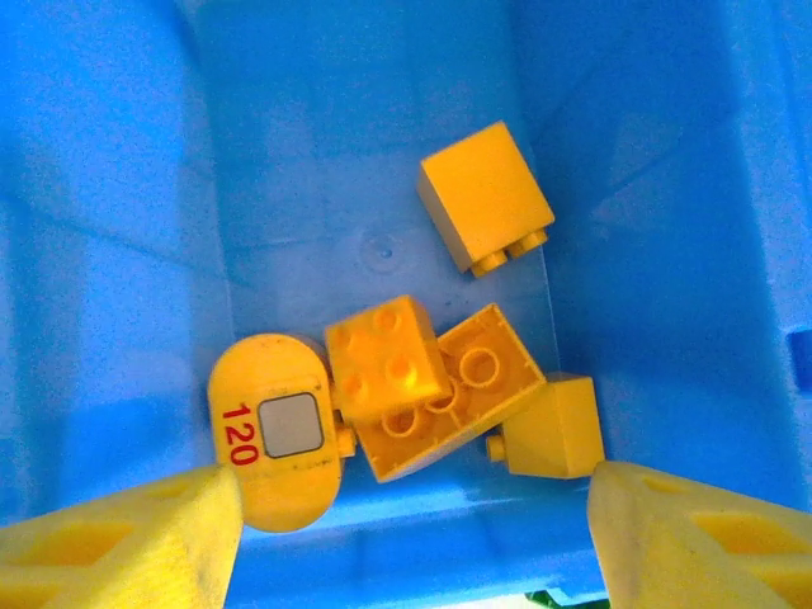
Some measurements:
wrist camera vertical offset from the gripper's centerline to the yellow lego at (x=480, y=193)
In mm, please. No need to be exact. Just the number. Positive means up.
33

gripper pushed 30 millimeters where it points... still short of the yellow brick at (x=497, y=379)? (yes/no)
yes

In this wrist-cam shot, is the yellow lego at (x=480, y=193) on the left or the right side of the fingers?
right

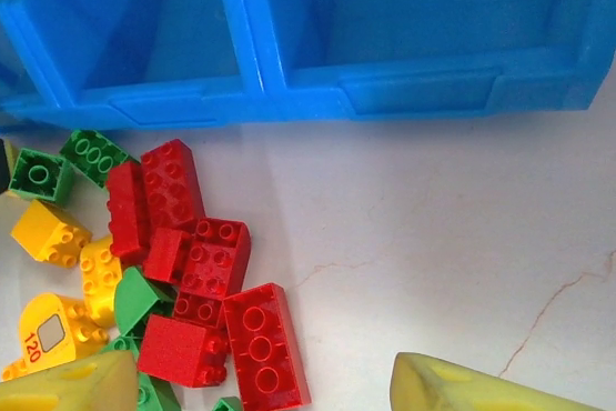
gripper pushed 200 millimeters where it points... still short of the red lego at (x=259, y=324)? (yes/no)
no

In this wrist-cam shot, is the green brick at (x=42, y=177) on the left or the right side of the fingers?
left

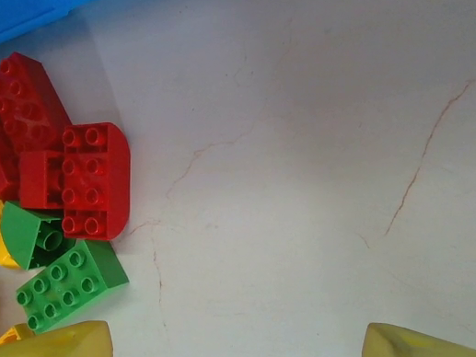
gripper pushed 200 millimeters where it points... still short of the green lego at (x=88, y=270)? (yes/no)
no

In this wrist-cam shot, is the green lego at (x=88, y=270) on the left or the right side of the fingers?
left

